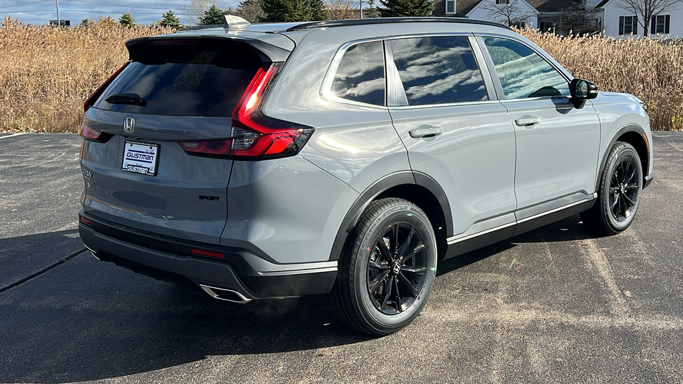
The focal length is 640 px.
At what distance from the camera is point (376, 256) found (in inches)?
139

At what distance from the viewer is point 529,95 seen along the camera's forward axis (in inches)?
176

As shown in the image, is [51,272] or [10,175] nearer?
[51,272]

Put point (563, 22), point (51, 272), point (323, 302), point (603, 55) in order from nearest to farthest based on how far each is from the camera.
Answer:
1. point (323, 302)
2. point (51, 272)
3. point (603, 55)
4. point (563, 22)

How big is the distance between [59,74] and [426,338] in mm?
13809

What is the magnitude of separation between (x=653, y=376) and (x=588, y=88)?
236 centimetres

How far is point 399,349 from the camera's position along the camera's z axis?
3.50 metres

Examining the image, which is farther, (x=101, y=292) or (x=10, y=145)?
(x=10, y=145)

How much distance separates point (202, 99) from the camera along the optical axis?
318 centimetres

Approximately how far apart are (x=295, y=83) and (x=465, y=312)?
1.80 metres

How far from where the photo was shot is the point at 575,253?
498 cm

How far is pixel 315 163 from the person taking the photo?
3.11m

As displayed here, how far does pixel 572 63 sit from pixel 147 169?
41.1ft

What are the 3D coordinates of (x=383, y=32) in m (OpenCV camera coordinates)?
(0.25, -0.93, 3.69)

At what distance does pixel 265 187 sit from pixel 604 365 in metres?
1.93

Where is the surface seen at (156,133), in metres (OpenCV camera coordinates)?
(-0.92, -0.29, 3.24)

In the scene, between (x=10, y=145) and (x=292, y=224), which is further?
(x=10, y=145)

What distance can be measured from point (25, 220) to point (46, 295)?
87.3 inches

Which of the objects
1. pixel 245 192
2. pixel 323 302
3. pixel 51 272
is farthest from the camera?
pixel 51 272

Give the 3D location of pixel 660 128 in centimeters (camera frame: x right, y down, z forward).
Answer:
(607, -121, 1179)

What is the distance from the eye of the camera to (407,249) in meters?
3.67

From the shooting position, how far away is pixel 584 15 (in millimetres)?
59149

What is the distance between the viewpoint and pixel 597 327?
11.9 feet
